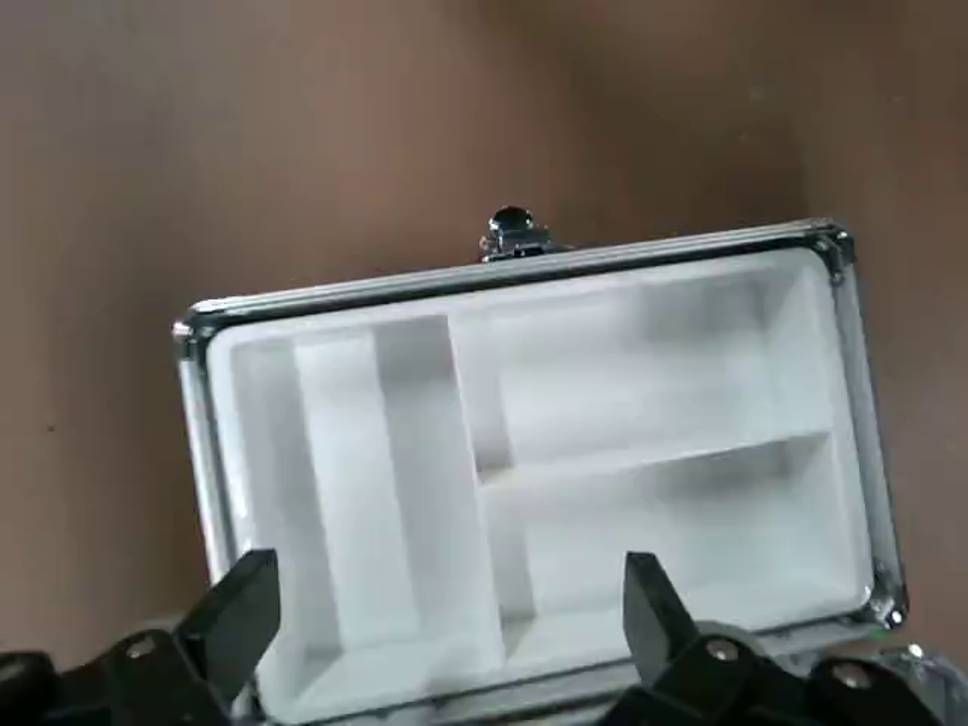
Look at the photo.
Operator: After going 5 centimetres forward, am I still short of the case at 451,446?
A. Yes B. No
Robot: A.
